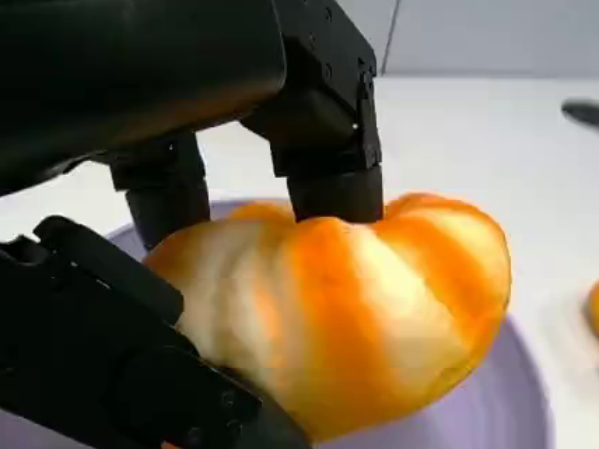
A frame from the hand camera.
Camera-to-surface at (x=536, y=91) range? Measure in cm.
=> 47.6 centimeters
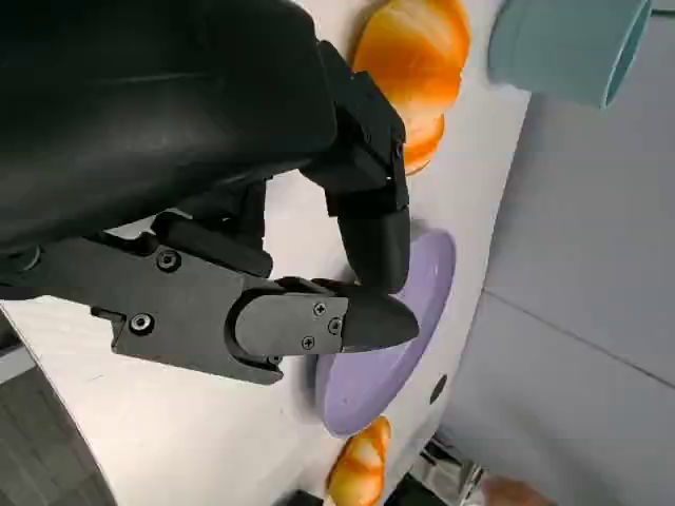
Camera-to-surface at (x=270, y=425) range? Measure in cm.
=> 29.5 centimeters
